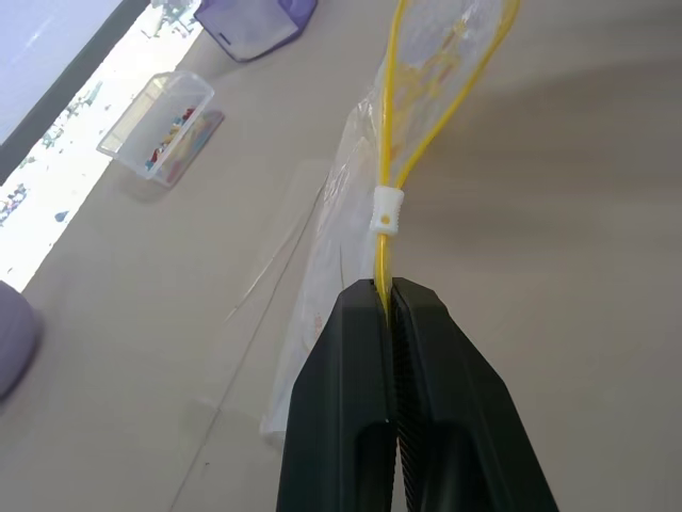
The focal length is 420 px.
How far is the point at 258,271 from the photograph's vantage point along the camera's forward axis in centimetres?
23.7

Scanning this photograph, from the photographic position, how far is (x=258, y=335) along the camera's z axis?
0.214m

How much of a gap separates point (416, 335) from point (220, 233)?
22.9 centimetres

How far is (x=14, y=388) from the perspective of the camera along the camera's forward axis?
33.6cm

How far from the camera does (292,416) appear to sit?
0.209 feet

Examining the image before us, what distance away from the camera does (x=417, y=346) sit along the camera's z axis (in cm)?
7.0

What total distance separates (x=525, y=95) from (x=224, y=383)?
0.200 metres

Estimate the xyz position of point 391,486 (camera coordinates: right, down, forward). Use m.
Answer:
(0.008, 0.035, 0.065)

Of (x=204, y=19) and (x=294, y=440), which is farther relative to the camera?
(x=204, y=19)

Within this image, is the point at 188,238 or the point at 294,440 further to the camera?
the point at 188,238

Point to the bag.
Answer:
(330, 212)

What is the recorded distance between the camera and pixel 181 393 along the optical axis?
225mm

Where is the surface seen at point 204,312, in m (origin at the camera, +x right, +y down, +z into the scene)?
(-0.081, 0.030, 0.247)

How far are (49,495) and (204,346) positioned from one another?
0.134m

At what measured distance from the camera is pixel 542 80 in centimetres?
19.1

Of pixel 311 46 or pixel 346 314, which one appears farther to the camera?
pixel 311 46

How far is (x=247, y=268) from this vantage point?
9.62 inches

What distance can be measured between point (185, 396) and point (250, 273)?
0.074 m
